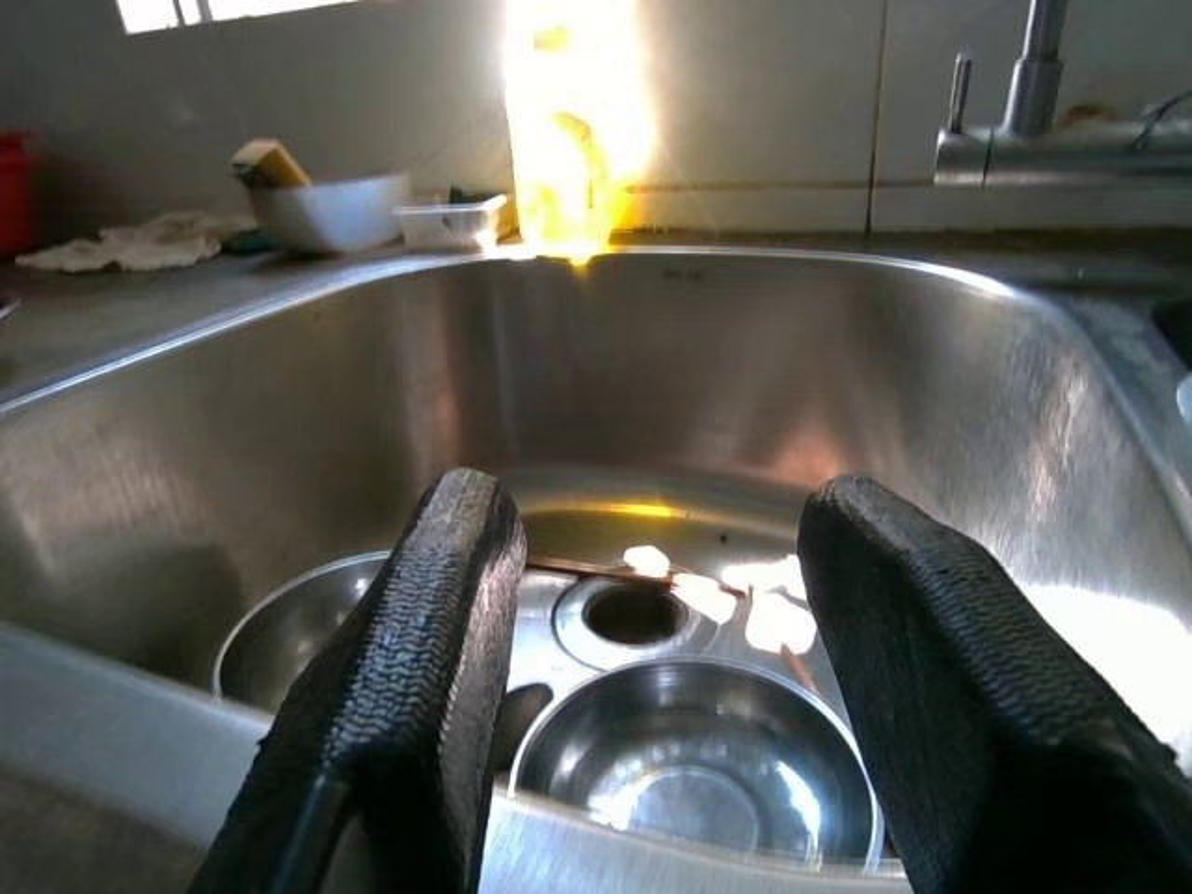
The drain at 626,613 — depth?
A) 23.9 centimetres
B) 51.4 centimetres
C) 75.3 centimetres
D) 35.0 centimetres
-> B
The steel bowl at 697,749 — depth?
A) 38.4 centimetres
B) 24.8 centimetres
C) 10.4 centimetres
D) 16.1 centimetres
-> A
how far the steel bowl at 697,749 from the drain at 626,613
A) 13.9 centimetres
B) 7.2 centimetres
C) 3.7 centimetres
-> A
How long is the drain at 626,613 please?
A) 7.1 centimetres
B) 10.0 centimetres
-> A
